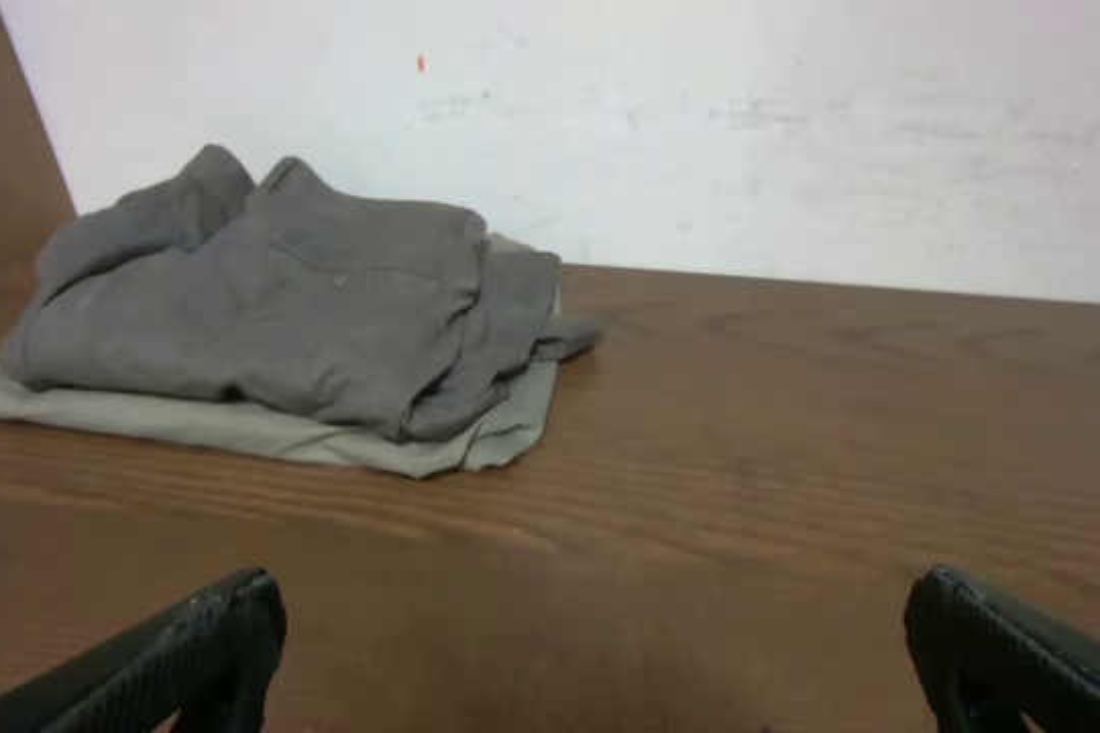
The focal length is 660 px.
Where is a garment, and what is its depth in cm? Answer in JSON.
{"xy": [302, 298], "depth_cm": 42.9}
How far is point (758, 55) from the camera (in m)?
0.519
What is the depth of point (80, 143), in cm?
59.0
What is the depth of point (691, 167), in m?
0.568
